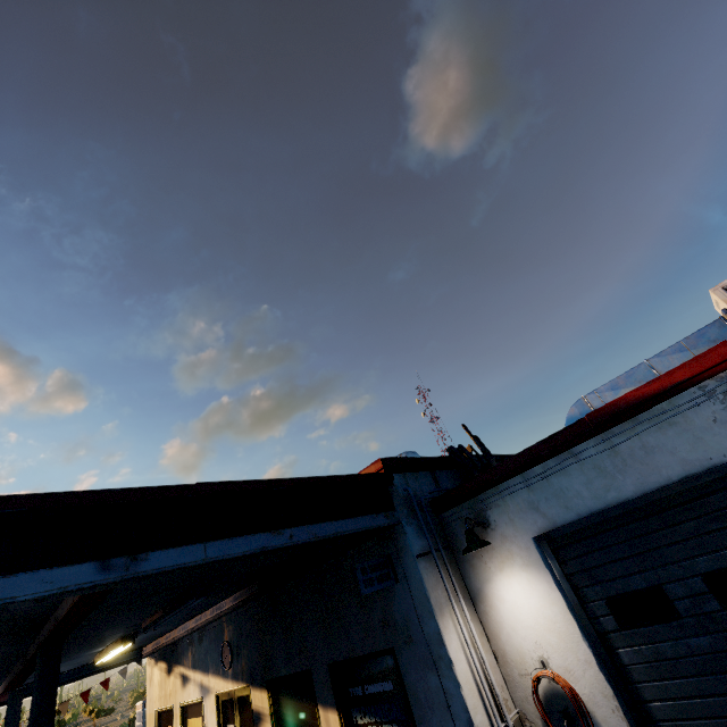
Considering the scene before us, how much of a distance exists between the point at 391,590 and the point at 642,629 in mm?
3162

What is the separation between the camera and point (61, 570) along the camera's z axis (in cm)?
298

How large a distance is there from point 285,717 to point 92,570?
6463mm

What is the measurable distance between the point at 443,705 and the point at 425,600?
3.89ft

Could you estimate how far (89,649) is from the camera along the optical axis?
8.52 m

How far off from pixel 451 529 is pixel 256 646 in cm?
556

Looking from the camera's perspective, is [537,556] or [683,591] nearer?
[683,591]

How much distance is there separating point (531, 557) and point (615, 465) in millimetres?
1728

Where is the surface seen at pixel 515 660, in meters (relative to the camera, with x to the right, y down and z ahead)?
(2.09, 4.10, 5.01)

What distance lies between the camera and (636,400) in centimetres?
440

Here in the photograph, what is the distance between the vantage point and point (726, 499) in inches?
154

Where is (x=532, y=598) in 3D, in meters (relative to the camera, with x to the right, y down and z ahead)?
(2.31, 3.21, 4.98)

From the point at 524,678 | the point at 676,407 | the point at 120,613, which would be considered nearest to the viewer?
the point at 676,407

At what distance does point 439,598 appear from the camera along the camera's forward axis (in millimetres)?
5230

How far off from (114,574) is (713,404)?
621cm

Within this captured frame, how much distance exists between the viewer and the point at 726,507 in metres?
3.90

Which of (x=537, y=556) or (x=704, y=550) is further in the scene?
(x=537, y=556)

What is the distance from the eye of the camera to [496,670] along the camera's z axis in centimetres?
510

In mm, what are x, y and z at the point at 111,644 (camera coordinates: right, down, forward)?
(-6241, 6973, 9016)

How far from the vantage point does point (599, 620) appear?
14.9 ft

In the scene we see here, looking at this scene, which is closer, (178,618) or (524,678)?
(524,678)

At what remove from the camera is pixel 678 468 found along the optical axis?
4094mm

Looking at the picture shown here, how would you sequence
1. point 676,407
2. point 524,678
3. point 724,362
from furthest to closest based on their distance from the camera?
point 524,678, point 676,407, point 724,362
